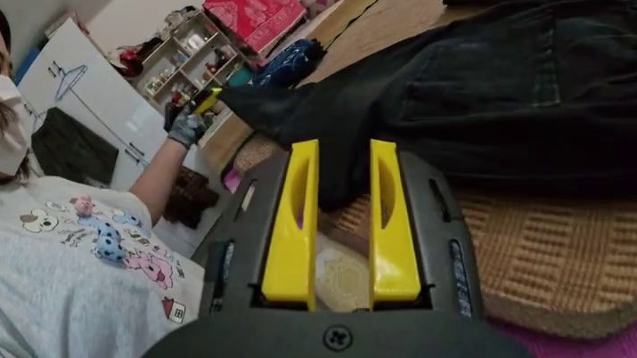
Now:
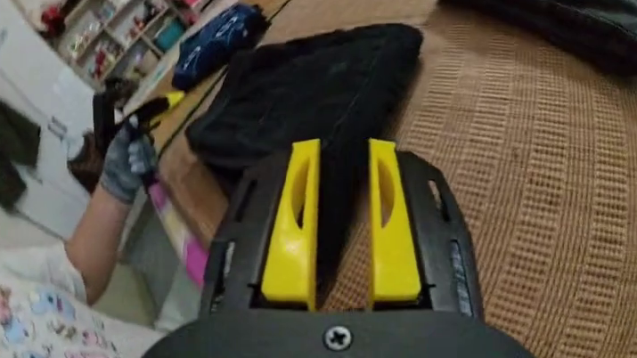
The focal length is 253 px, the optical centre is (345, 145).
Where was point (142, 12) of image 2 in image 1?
[214, 59]
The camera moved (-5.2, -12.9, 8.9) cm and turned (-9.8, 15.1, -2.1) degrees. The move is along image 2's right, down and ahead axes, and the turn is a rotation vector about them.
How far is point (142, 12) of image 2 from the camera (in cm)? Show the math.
Match in image 1: (214, 59)
Lens distortion: too large to triangulate
Depth by eye ≈ 187.1 cm
